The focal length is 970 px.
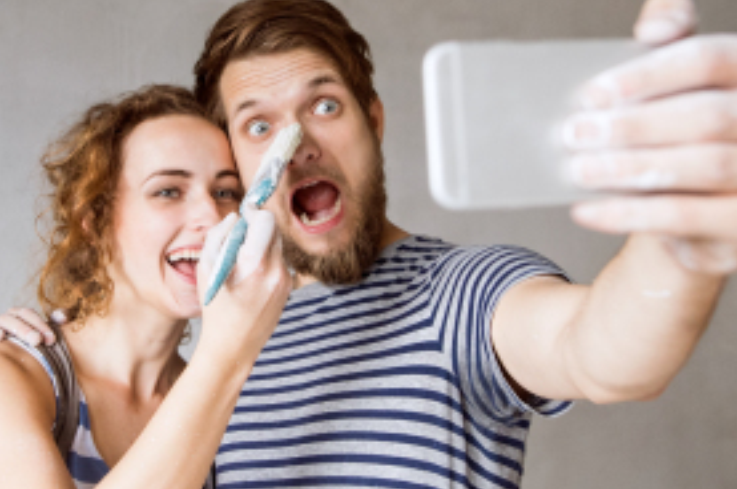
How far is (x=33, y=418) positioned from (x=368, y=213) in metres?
0.50

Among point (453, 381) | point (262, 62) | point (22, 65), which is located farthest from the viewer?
point (22, 65)

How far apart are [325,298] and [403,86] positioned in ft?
4.22

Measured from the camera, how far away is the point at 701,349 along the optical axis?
317cm

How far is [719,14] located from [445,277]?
7.77 feet

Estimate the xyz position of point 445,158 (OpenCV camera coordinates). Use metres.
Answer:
(0.05, -0.06, 0.63)

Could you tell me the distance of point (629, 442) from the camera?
3.00 metres

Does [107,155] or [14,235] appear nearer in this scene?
[107,155]

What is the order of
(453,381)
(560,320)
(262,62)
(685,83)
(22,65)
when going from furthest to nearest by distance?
1. (22,65)
2. (262,62)
3. (453,381)
4. (560,320)
5. (685,83)

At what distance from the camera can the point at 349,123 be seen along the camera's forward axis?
1292 mm

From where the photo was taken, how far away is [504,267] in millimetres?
1076

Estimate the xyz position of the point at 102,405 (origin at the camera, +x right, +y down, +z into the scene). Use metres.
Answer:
(-0.34, 0.21, 1.22)

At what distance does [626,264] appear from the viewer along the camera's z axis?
763mm

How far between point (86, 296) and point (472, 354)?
53cm

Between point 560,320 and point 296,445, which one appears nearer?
point 560,320

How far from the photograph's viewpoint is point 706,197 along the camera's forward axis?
0.59m

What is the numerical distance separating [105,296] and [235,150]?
0.87ft

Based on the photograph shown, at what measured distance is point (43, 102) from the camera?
185 cm

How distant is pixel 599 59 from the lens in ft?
2.13

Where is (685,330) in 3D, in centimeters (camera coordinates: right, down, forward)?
(22, 6, 74)

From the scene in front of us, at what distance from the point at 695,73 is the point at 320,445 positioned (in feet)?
2.32

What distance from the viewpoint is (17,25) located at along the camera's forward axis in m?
1.82

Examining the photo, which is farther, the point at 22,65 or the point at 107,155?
the point at 22,65
